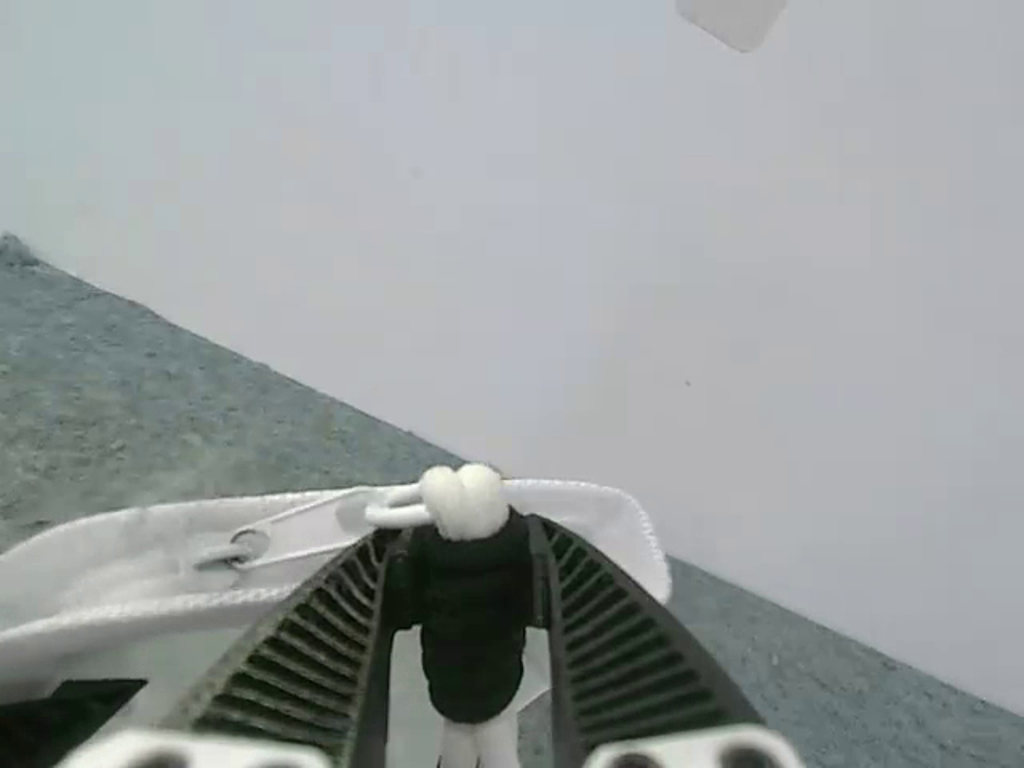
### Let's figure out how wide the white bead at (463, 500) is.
1.4 centimetres

